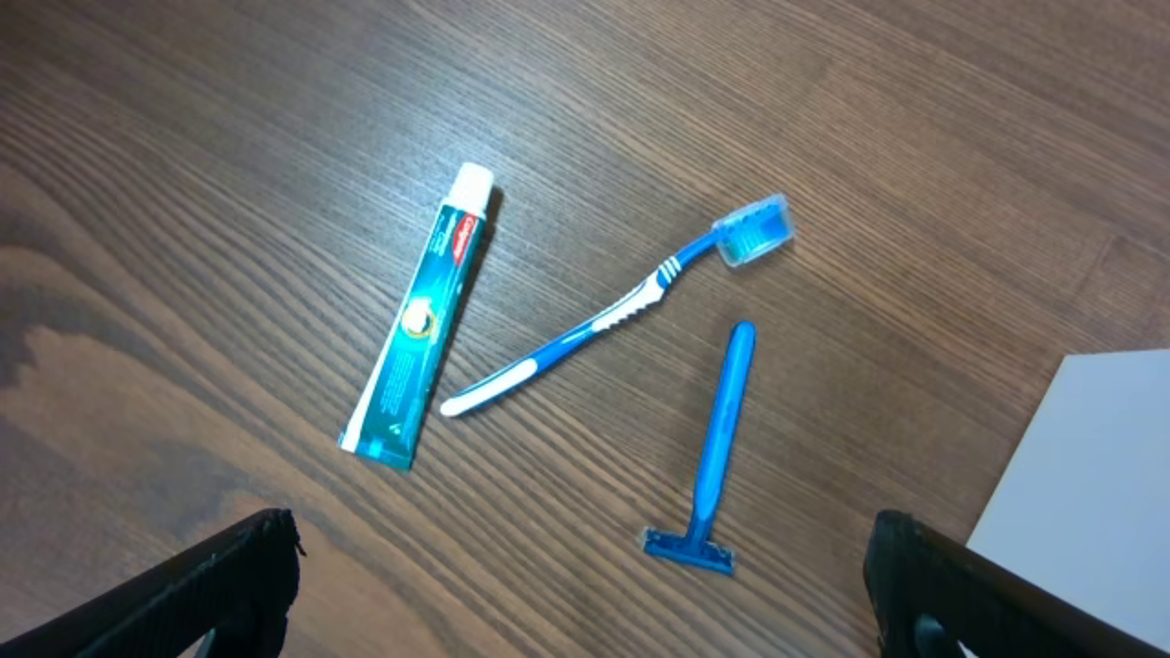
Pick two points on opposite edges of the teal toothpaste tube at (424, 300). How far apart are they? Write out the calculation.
Real size ≈ 14.4 cm
Endpoints: (372, 458), (471, 163)
Size in pixels = √((471 - 372)² + (458 - 163)²) = 311 px
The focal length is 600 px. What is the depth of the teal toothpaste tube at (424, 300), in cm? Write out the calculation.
Distance from the camera = focal length × real size / size in pixels = 600 × 14.4 / 311 = 27.8 cm
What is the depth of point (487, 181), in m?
0.276
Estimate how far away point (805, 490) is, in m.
0.276
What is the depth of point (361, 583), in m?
0.273
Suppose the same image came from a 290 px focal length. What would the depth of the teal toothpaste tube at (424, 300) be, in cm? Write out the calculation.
Distance from the camera = focal length × real size / size in pixels = 290 × 14.4 / 311 = 13.4 cm
